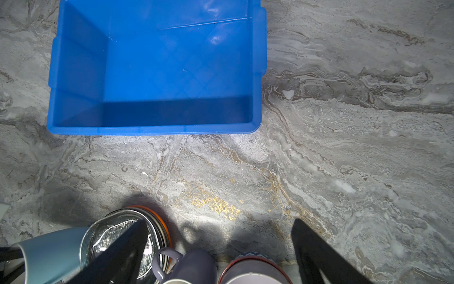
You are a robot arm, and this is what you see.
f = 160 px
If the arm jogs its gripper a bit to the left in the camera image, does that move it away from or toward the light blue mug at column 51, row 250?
Toward.

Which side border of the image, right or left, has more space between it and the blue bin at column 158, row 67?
Right.

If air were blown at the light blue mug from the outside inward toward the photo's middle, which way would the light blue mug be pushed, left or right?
Right.

